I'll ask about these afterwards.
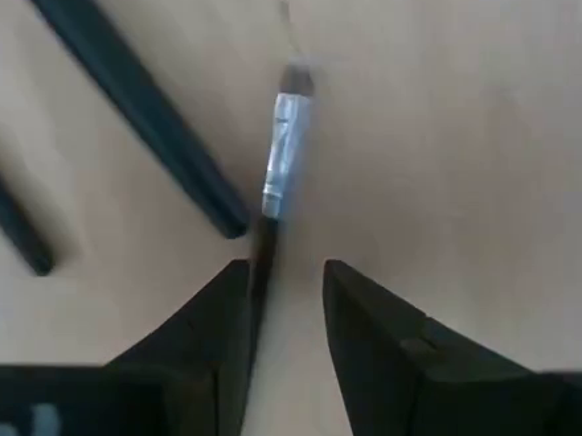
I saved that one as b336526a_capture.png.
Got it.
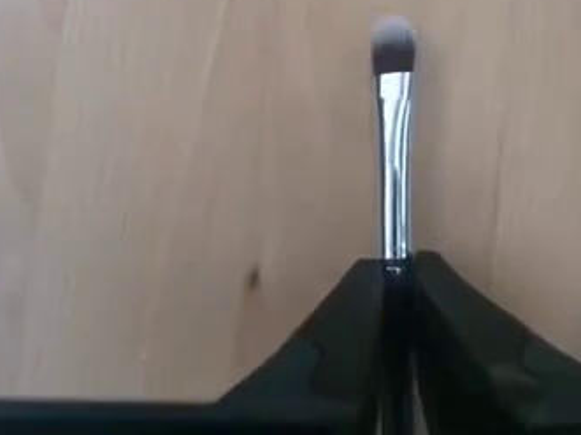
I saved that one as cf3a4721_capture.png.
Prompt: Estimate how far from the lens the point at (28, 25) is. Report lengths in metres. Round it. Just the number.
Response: 0.10

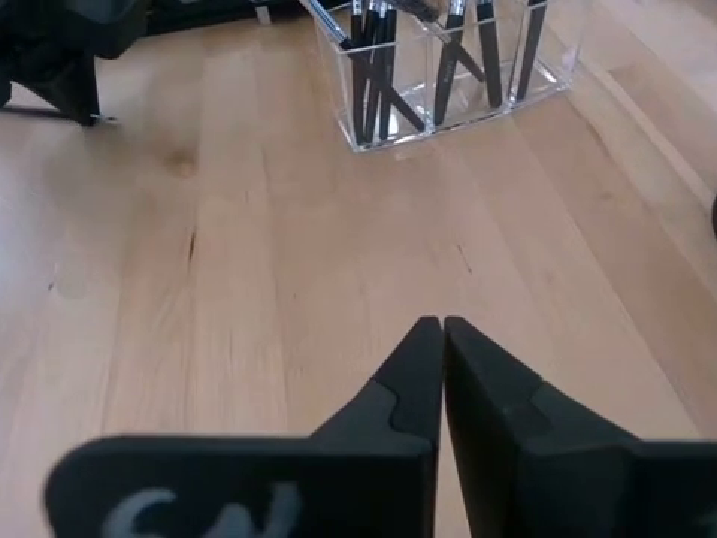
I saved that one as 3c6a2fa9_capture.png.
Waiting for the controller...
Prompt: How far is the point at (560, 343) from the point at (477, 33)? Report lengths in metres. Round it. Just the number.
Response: 0.22

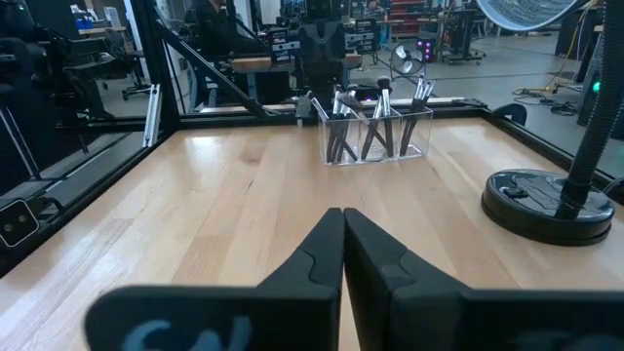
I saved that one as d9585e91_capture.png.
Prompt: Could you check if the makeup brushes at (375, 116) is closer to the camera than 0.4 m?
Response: no

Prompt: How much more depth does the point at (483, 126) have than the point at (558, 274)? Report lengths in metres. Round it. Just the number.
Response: 0.39

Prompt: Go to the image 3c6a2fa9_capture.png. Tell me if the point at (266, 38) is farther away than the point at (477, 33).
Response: yes

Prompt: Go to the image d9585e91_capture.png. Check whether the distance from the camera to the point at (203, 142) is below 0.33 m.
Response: no

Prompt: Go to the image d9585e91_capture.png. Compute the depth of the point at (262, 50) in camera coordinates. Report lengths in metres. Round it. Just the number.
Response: 2.15

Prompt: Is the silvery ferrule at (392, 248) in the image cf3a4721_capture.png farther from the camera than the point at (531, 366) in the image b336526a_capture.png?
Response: no

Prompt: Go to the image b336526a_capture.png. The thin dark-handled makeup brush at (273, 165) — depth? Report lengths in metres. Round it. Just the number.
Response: 0.11

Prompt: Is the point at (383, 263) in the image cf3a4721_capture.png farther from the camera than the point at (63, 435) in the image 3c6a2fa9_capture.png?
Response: no

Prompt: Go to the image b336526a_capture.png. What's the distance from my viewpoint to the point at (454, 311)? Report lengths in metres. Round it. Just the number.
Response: 0.12

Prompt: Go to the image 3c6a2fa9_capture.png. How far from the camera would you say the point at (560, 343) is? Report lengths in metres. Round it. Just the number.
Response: 0.25

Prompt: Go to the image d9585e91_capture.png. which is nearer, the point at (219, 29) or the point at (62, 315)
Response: point at (62, 315)

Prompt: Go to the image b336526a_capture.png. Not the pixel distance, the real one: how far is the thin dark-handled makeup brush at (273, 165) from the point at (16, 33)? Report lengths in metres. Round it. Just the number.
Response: 0.07

